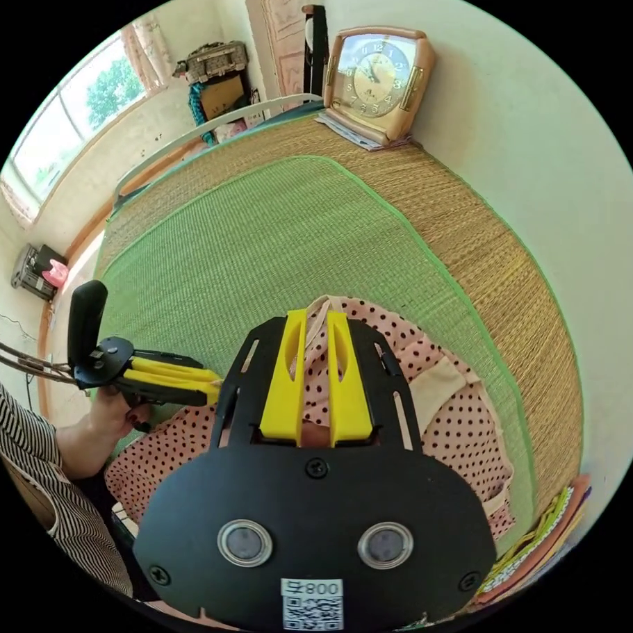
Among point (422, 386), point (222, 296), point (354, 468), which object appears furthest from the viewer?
point (222, 296)

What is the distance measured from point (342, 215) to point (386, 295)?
0.158m

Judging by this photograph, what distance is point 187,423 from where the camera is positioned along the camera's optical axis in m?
0.209

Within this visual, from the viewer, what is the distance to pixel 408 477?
4.0 centimetres

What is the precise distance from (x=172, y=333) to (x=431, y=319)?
388 mm

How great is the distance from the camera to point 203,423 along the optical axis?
0.686 ft

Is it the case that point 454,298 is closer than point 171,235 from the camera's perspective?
Yes

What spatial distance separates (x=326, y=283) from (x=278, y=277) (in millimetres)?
71

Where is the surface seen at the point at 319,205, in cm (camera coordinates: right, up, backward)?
(0.5, 19.8, -31.7)

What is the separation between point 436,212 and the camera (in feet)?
0.953

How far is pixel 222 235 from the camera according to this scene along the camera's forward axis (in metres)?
0.316

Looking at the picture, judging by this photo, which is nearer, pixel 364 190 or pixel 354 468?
pixel 354 468

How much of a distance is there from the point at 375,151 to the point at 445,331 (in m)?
0.447

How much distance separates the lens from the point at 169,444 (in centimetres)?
19.5

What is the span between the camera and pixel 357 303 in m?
0.237

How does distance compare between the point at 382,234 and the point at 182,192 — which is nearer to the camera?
the point at 382,234

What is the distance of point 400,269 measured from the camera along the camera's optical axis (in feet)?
0.866

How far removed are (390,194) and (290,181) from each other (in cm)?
20.3

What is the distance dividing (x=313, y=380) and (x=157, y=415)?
259mm

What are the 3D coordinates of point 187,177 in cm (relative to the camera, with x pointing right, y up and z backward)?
(-37.7, 40.7, -41.3)

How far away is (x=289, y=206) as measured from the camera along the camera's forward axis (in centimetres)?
32.2

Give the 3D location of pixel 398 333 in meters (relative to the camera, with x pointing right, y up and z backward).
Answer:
(0.097, -0.019, -0.219)

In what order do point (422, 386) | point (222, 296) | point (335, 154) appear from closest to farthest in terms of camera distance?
1. point (422, 386)
2. point (222, 296)
3. point (335, 154)
